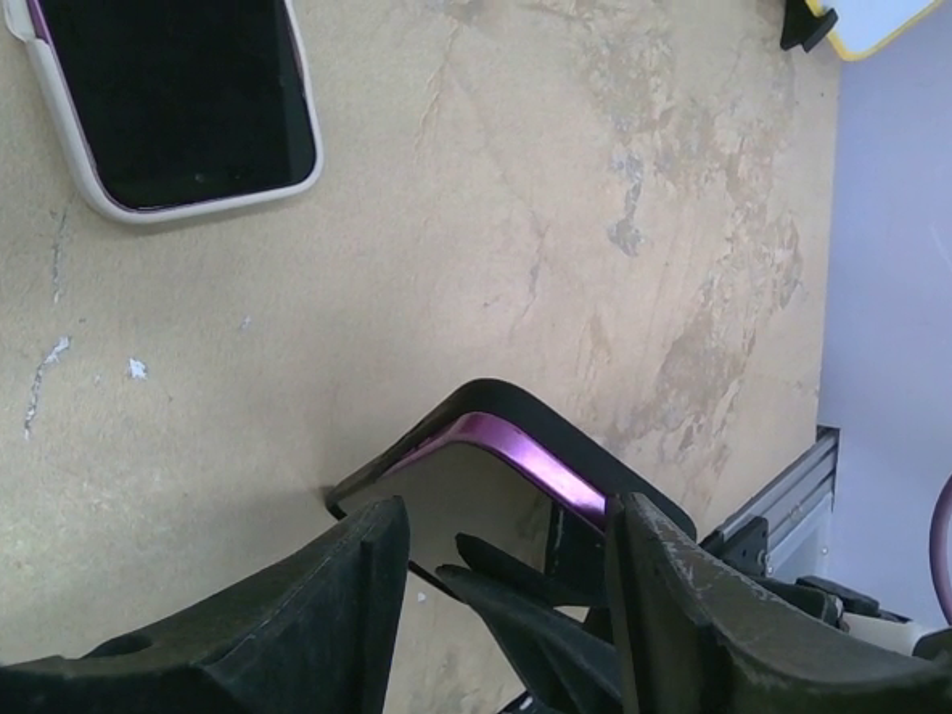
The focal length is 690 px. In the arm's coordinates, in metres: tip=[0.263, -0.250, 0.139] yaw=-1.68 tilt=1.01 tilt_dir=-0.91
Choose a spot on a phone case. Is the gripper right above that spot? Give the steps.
Phone case: at (63, 108)
Going straight down, the gripper lands at: (221, 414)
Error right in the picture ~ -0.040 m
Error up in the picture ~ 0.090 m
Picture right, in the arm's axes = (cos(yaw), sin(yaw)) = (cos(-1.68), sin(-1.68)) = (-0.109, -0.994)
Picture up, in the arm's axes = (-sin(yaw), cos(yaw)) = (0.994, -0.109)
Move = error right * picture right + error up * picture up = -0.040 * (-0.109, -0.994) + 0.090 * (0.994, -0.109) = (0.094, 0.030) m
Target = tip + move = (0.263, -0.250) + (0.094, 0.030) = (0.357, -0.220) m
Distance to move = sqrt(0.094**2 + 0.030**2) = 0.099 m
Lined up (within 0.02 m)? 0.099 >= 0.02, so no
